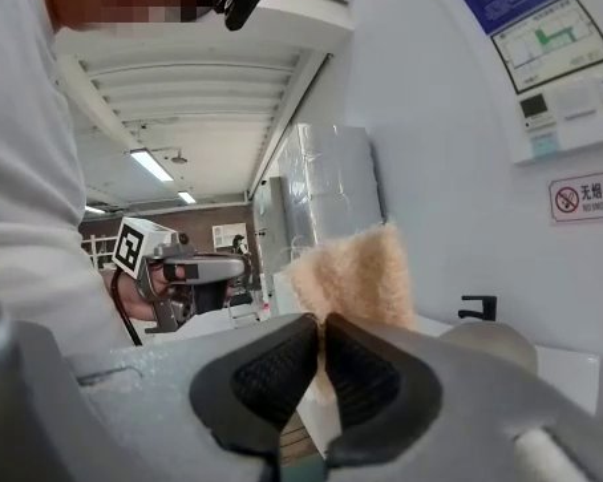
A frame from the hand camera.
- Who's farther from the camera here, the point at column 320, row 35 or the point at column 295, row 100?
- the point at column 295, row 100
- I want to know how far the point at column 211, row 150 is from the camera.
- about 289.8 centimetres
- distance the point at column 340, row 101 and the point at column 234, row 45
- about 98.1 centimetres
- Estimate depth: the point at column 376, row 64.
- about 73.2 centimetres
